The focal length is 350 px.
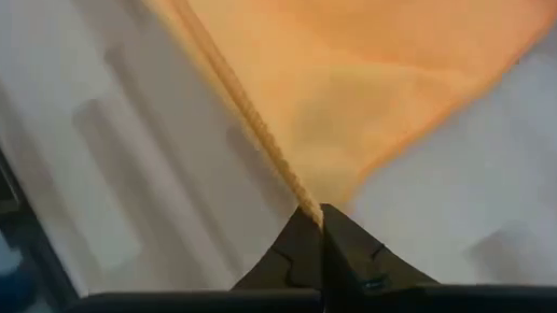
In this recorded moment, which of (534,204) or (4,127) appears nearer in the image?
(534,204)

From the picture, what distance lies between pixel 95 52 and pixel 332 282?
0.242m

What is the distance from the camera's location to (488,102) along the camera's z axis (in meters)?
0.223

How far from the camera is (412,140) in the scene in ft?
0.727

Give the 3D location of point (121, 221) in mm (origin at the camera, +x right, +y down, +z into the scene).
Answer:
(-106, 44, 235)

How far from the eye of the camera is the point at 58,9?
252 millimetres

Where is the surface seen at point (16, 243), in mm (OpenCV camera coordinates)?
(-178, 59, 235)

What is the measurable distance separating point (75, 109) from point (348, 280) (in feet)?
0.794

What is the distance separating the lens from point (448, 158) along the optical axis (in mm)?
222

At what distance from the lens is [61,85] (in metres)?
0.247

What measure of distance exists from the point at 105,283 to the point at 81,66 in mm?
152

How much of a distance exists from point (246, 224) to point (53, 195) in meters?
0.136

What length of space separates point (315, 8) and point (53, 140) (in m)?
0.202

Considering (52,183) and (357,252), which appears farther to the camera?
(52,183)

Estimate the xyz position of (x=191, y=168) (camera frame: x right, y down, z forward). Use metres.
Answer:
(-0.059, 0.008, 0.235)

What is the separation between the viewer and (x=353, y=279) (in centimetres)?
6.5

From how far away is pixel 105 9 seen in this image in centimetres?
24.9

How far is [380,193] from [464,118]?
0.237ft

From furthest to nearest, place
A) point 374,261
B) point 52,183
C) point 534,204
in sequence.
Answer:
point 52,183 > point 534,204 > point 374,261

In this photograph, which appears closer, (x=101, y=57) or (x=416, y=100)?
(x=416, y=100)

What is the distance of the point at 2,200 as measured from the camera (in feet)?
0.719

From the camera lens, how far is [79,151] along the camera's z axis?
24.1 cm

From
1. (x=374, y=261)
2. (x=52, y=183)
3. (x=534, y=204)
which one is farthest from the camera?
(x=52, y=183)
